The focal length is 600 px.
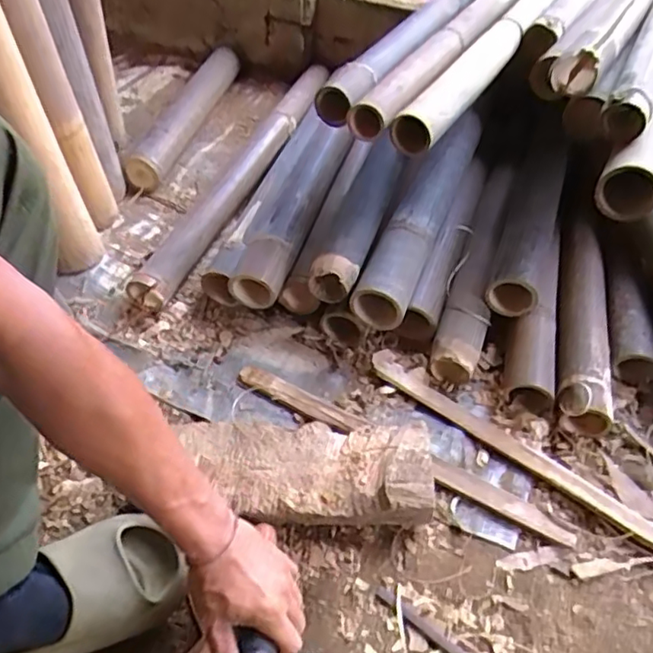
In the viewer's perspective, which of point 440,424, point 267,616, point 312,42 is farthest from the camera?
point 312,42

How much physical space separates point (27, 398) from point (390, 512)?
346 millimetres

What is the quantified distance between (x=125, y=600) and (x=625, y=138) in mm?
674

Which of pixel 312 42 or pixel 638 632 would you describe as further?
pixel 312 42

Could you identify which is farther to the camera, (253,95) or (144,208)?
(253,95)

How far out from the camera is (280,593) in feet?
1.649

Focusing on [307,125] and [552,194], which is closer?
[552,194]

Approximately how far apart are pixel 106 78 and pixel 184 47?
0.358 meters

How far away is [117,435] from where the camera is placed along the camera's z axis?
41.0cm

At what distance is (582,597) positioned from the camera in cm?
58.8

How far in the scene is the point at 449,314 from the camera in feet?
2.597

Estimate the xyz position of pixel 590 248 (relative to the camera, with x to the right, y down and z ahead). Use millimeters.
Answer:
(348, -103, 795)

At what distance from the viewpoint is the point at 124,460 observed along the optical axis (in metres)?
0.424

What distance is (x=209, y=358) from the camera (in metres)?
0.749

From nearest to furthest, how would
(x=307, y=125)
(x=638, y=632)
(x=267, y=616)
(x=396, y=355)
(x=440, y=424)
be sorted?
(x=267, y=616), (x=638, y=632), (x=440, y=424), (x=396, y=355), (x=307, y=125)

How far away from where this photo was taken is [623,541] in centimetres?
62.6

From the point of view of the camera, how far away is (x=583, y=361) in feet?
2.387

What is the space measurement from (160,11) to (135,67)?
0.119 m

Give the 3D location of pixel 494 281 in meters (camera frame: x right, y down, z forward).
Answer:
(0.210, -0.056, 0.756)

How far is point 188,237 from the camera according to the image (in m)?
0.853

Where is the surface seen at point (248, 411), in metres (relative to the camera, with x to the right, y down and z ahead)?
(-0.091, 0.100, 0.710)

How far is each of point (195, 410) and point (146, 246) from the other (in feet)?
0.961

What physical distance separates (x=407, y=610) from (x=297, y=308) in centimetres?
39.2
